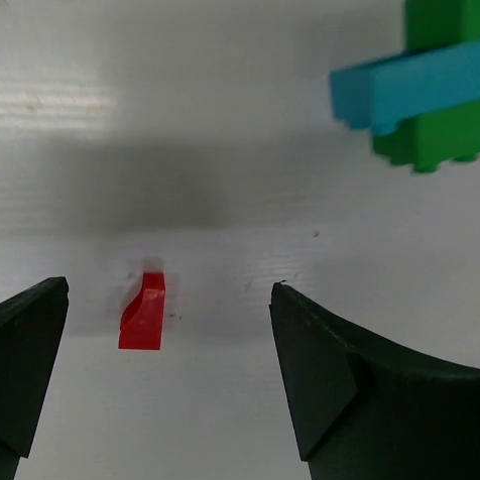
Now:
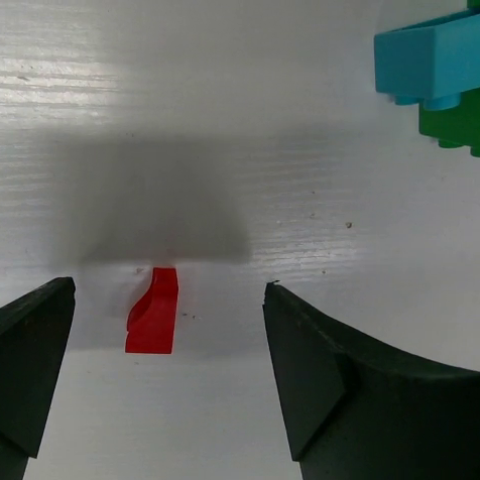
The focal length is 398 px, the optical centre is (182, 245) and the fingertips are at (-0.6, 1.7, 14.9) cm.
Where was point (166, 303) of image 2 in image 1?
[154, 305]
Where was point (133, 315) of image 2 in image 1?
[125, 315]
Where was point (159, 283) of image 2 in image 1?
[149, 287]
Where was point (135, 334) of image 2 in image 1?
[127, 332]
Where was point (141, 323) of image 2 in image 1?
[133, 322]
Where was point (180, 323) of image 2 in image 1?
[167, 323]
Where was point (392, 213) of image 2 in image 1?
[353, 219]
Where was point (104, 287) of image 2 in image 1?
[101, 291]
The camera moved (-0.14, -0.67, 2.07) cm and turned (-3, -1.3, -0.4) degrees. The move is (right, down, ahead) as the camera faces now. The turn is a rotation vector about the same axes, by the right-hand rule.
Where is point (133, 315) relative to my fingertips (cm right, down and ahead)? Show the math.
Same point in image 1: (125, 315)
Lens distortion: small
Corrected for the turn = (125, 315) rotated by (3, 1.3, 0.4) degrees = (134, 293)
Shift in y = 293 − 315 = -22 px
Pixels from centre = 293 − 245 = 48 px
Depth = (focal length × move down − pixels from centre × move ahead) ÷ shift = (398 × (-0.67) − 48 × 2.07) ÷ (-22) = (-266.66 − 99.36) ÷ (-22) = -366.02 ÷ (-22) = 16.6 cm
Right of the camera = (x − centre x) × depth ÷ focal length = (133 − 182) × 16.6 ÷ 398 = -2.0 cm
Down from the camera = (y − centre y) × depth ÷ focal length = (315 − 245) × 16.6 ÷ 398 = 2.9 cm
From the fingertips = (right, down, depth) − fingertips = (-2.0, 2.9, 16.6) − (-0.6, 1.7, 14.9) = (-1.4, 1.2, 1.7) cm
Between the fingers? no
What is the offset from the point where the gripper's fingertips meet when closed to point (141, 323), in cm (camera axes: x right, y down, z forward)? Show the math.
Same point in image 1: (133, 322)
Lens distortion: small
Corrected for the turn = (133, 322) rotated by (3, 1.3, 0.4) degrees = (142, 300)
Shift in y = 300 − 323 = -23 px
Pixels from centre = 300 − 245 = 55 px
Depth = (focal length × move down − pixels from centre × move ahead) ÷ shift = (398 × (-0.67) − 55 × 2.07) ÷ (-23) = (-266.66 − 113.85) ÷ (-23) = -380.51 ÷ (-23) = 16.5 cm
Right of the camera = (x − centre x) × depth ÷ focal length = (141 − 182) × 16.5 ÷ 398 = -1.7 cm
Down from the camera = (y − centre y) × depth ÷ focal length = (323 − 245) × 16.5 ÷ 398 = 3.2 cm
From the fingertips = (right, down, depth) − fingertips = (-1.7, 3.2, 16.5) − (-0.6, 1.7, 14.9) = (-1.1, 1.5, 1.6) cm
Between the fingers? no
